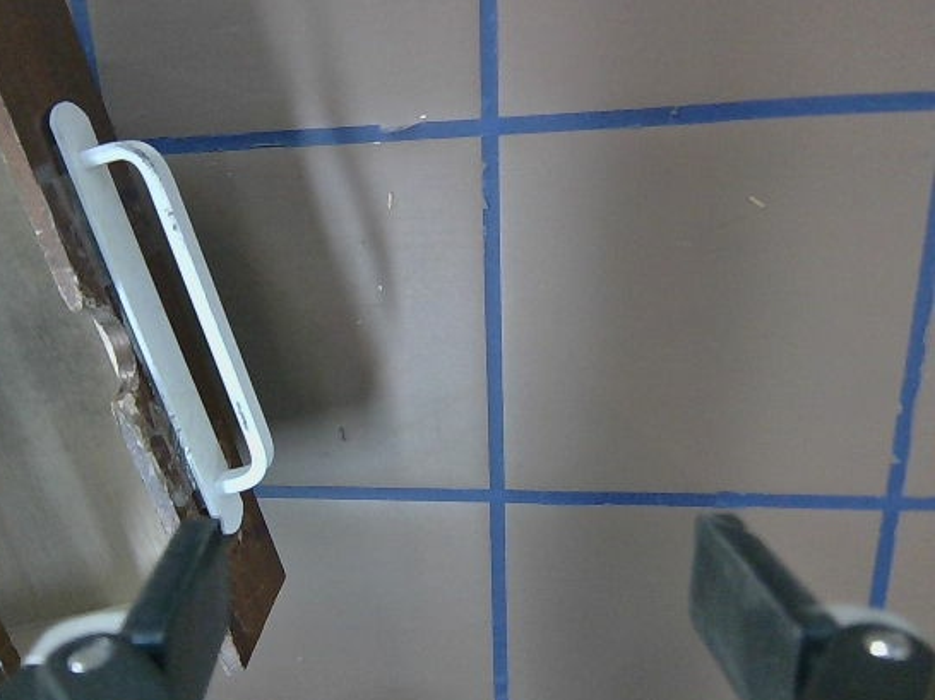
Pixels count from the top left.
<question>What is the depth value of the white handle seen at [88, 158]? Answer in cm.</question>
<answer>33.0</answer>
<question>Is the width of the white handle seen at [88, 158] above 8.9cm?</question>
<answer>No</answer>
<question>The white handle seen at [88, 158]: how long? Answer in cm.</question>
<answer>16.0</answer>
